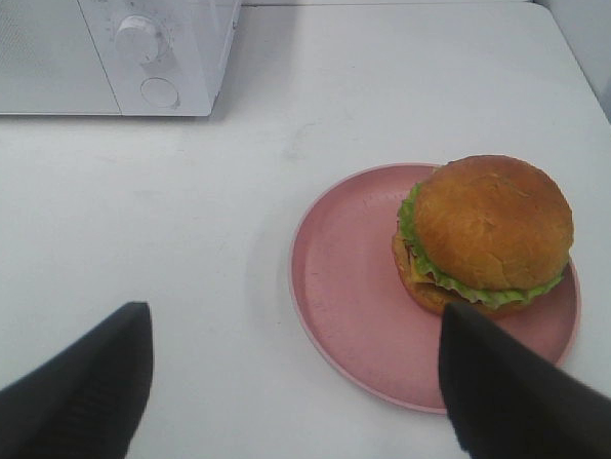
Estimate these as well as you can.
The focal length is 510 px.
The gripper must shift which way to line up with the round pink plate @ (343, 287), left or right? -> right
What is the Euclidean distance from the gripper fingertips to the burger @ (487, 235) in meters? A rough figure will do. -> 0.24
How much reach is still needed along the approach axis to get level with the round pink plate @ (343, 287) in meters? A rough figure will do. -> 0.25
